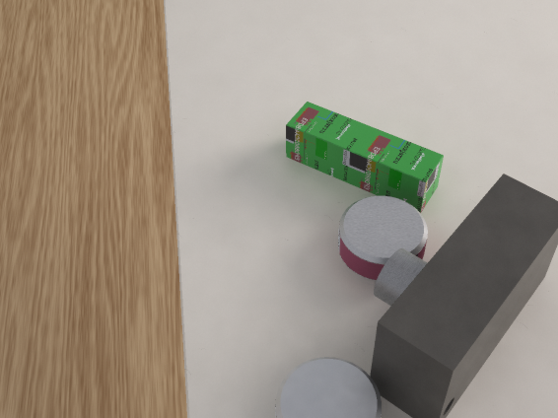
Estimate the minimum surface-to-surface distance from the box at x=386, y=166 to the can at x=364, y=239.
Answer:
1.8 centimetres
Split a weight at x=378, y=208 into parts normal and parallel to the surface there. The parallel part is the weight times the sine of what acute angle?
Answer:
0 deg
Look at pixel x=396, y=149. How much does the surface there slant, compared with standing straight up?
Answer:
90 deg
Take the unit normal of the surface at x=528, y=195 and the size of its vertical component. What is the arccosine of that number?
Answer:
0 deg
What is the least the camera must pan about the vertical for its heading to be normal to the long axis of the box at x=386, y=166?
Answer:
32 deg
